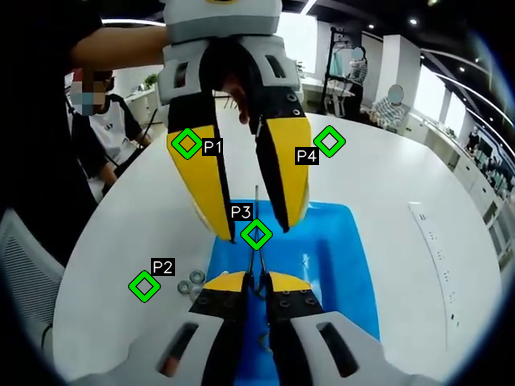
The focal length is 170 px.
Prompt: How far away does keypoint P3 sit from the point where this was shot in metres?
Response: Approx. 0.173 meters

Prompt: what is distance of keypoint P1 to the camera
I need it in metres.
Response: Approx. 0.063 meters

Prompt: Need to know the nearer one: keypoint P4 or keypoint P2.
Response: Keypoint P2

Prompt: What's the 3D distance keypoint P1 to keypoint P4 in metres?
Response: Approx. 0.396 meters

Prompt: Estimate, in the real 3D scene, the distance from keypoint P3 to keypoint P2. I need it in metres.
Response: Approx. 0.138 meters

